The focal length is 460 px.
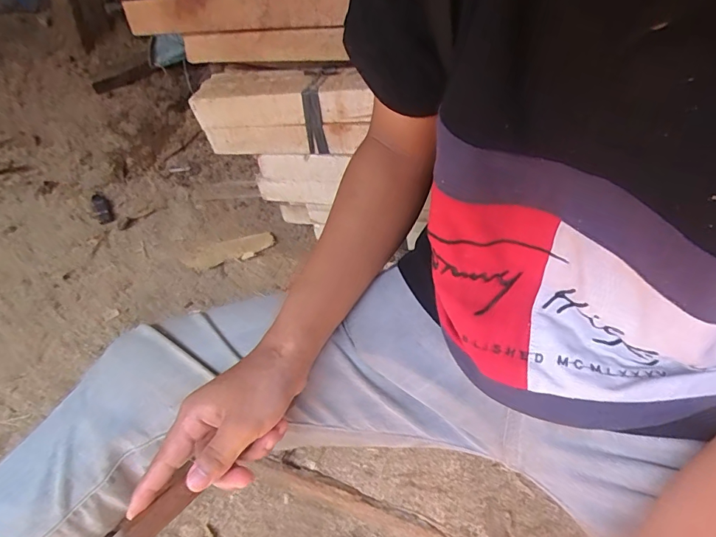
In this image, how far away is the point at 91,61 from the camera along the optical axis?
1.248 metres

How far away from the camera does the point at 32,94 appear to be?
48.46 inches

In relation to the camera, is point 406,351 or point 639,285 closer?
point 639,285

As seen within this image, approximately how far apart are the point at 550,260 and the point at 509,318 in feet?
0.167

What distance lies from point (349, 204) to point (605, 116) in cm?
23.8

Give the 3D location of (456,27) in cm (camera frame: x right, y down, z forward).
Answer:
(5.4, -13.3, 24.7)

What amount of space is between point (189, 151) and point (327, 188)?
0.530 m

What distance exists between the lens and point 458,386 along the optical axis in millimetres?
357

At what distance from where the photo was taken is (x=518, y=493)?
1.636ft

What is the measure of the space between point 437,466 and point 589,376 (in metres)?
0.298

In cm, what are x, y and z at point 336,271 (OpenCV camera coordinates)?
(-1.7, 0.2, 39.1)

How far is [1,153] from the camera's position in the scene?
1068 mm

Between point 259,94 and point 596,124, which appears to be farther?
point 259,94

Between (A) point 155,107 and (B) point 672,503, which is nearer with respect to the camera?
(B) point 672,503

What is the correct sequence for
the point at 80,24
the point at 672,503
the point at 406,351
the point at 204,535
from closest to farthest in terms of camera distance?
the point at 672,503 → the point at 406,351 → the point at 204,535 → the point at 80,24

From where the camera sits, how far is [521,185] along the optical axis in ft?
0.849

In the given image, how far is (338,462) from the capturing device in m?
0.548

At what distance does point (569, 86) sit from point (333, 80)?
394mm

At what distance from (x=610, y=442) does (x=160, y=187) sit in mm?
887

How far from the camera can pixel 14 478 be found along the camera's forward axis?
0.445 m

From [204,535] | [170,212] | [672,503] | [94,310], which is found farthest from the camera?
[170,212]

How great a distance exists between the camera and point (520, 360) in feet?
0.976

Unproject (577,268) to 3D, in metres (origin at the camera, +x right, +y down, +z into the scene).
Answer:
(0.133, 0.000, 0.266)
